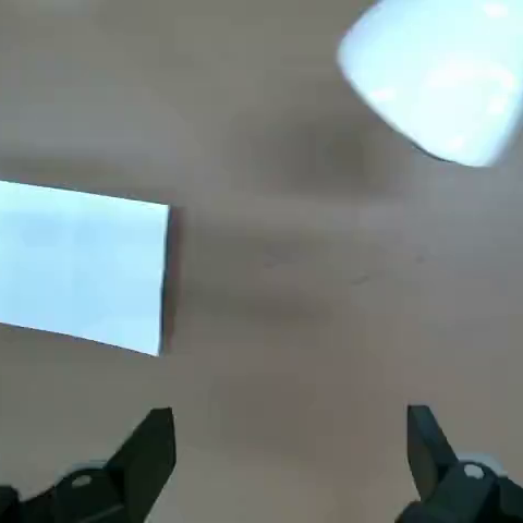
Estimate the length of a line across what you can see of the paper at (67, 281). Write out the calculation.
Real span ≈ 20.7 cm
Endpoints: (60, 332), (80, 193)
Span in the image = √((80 - 60)² + (332 - 193)²) = 140 px
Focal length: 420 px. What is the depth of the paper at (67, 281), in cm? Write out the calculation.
Distance from the camera = focal length × real span / span in the image = 420 × 20.7 / 140 = 62.1 cm
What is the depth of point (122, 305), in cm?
59.7
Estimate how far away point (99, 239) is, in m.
0.590
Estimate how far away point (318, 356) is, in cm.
56.6
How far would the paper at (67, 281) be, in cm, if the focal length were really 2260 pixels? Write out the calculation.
Distance from the camera = focal length × real span / span in the image = 2260 × 20.7 / 140 = 334.2 cm
